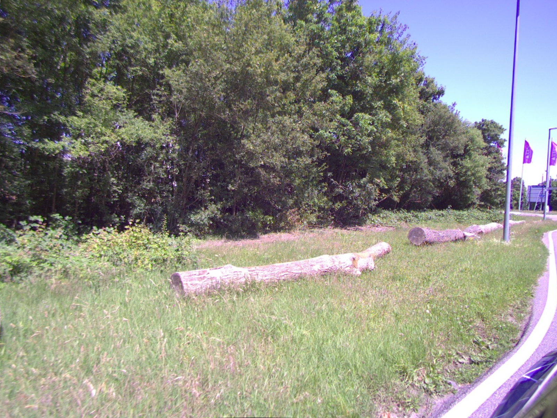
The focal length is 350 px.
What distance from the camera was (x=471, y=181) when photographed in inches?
1019

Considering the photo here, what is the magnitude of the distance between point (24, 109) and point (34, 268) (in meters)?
6.07

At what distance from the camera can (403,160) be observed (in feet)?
67.9

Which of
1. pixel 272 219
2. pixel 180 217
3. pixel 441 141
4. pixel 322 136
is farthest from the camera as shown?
pixel 441 141

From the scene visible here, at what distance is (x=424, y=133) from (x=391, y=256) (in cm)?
1683

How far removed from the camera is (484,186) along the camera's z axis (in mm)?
31829

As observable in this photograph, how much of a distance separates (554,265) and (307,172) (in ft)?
31.5

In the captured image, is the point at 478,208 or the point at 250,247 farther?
the point at 478,208

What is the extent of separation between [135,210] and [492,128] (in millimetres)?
31269

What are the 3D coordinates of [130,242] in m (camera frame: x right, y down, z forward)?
(-3.31, 0.73, 7.50)

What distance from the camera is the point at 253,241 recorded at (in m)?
10.6

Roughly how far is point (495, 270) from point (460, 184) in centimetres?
2283

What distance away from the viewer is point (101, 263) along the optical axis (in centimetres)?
589

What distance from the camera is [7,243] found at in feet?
24.2

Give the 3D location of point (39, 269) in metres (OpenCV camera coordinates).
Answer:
(-3.87, 0.94, 5.35)

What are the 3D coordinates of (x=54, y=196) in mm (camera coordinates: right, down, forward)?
(-7711, -420, 11378)

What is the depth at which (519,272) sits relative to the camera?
22.7ft

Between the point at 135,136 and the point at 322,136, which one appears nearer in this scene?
the point at 135,136

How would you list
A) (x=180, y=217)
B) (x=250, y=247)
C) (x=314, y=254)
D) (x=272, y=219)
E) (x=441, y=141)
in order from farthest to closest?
(x=441, y=141)
(x=272, y=219)
(x=180, y=217)
(x=250, y=247)
(x=314, y=254)

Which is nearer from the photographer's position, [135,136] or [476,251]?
[135,136]

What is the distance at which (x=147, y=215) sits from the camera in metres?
11.9

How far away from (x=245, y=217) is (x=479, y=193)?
2722cm

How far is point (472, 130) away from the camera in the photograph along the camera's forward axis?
27.0m
